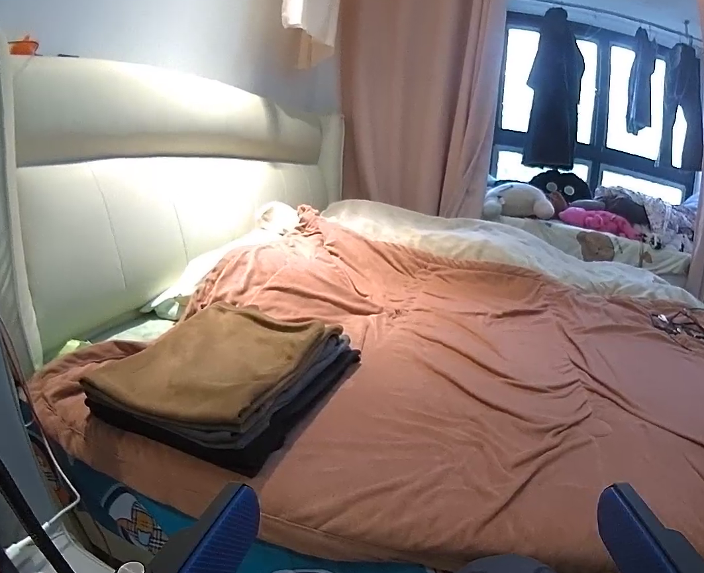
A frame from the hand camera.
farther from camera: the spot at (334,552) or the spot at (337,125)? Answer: Farther: the spot at (337,125)
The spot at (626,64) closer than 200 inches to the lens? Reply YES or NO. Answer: YES
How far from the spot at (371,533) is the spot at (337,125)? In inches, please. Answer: Roughly 79.0 inches in a straight line.
